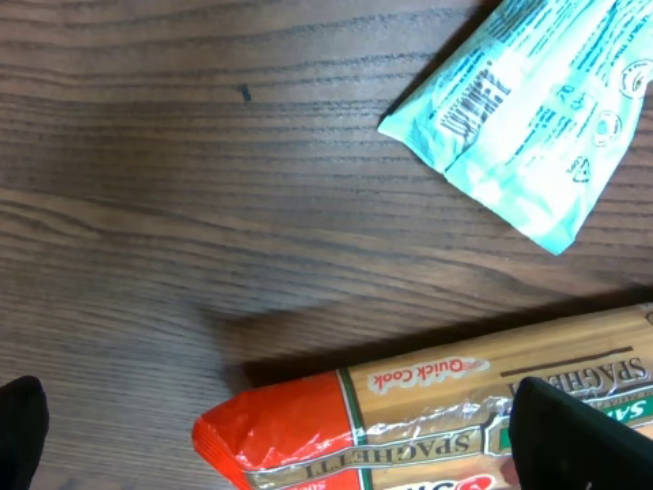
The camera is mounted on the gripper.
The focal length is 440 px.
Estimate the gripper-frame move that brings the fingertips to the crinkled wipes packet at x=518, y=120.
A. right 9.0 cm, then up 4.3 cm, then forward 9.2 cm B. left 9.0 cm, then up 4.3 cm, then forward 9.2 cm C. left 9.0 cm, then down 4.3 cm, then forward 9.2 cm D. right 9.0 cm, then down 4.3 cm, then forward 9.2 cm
A
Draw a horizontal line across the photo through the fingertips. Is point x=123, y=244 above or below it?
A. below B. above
B
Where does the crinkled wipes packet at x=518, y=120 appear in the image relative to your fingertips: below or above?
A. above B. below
A
